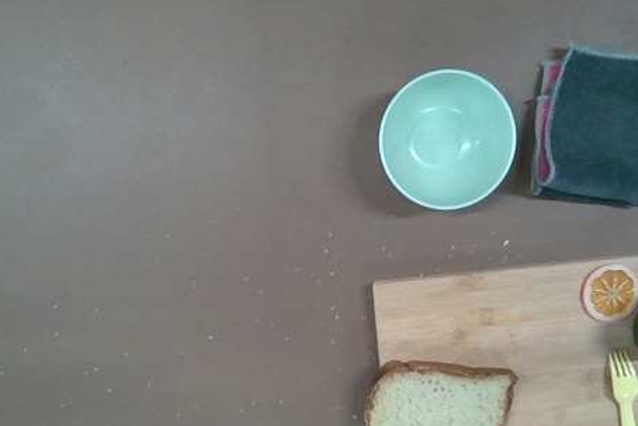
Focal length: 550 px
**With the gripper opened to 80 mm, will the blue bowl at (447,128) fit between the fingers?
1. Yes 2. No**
2

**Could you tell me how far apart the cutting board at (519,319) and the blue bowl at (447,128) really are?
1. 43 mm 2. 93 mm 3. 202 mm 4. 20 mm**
3

